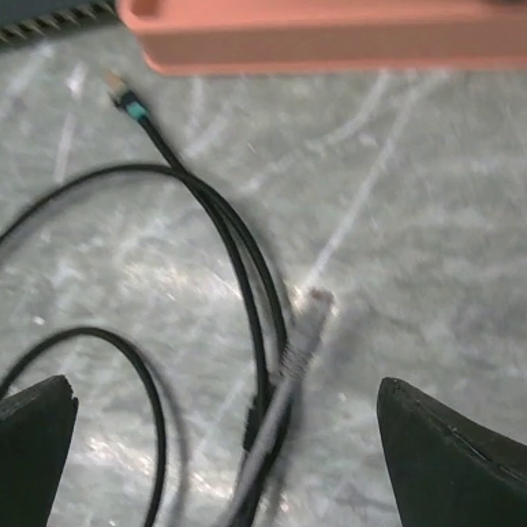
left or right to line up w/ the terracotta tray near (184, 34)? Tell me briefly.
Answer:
left
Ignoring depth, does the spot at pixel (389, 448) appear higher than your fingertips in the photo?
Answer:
No.
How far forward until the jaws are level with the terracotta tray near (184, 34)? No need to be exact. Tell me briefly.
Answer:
About 227 mm.
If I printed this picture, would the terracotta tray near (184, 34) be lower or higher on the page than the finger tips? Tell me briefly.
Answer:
The terracotta tray near (184, 34) is higher in the picture.
